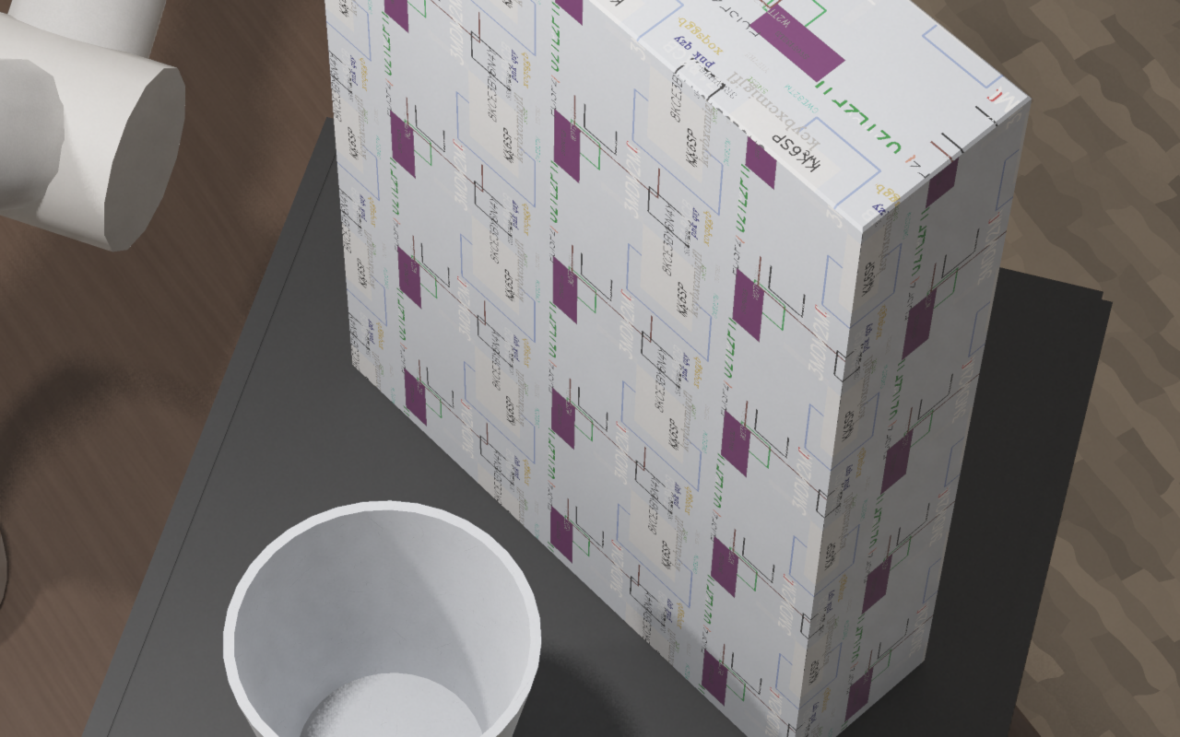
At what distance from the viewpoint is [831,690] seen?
107.8cm

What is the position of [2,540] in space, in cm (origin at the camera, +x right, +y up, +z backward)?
(-23.6, -6.9, -147.4)

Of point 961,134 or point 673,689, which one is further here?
point 673,689

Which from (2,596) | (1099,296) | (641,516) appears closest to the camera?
(641,516)

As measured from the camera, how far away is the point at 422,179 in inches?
41.15

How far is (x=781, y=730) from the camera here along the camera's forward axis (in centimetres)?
108.7

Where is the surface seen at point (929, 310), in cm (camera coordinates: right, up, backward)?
(8.6, 1.5, -92.9)

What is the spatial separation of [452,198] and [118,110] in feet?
0.973

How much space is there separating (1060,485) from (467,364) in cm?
19.7

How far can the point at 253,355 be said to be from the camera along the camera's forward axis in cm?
118.3

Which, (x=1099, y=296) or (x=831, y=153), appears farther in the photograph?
(x=1099, y=296)

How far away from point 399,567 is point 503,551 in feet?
0.135

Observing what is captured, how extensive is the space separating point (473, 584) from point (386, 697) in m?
0.061

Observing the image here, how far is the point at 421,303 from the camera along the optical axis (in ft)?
3.618

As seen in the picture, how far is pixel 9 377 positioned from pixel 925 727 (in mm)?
549

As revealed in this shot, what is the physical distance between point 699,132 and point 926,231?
0.060 metres

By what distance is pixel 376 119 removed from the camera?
41.13 inches

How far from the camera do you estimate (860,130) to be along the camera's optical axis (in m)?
0.877

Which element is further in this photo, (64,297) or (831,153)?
(64,297)

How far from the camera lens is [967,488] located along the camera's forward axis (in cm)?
116.0

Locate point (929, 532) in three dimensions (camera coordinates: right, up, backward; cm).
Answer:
(9.7, -4.7, -104.7)

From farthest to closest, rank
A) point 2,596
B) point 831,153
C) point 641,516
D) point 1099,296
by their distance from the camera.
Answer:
point 2,596 → point 1099,296 → point 641,516 → point 831,153

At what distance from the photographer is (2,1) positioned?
1.636m
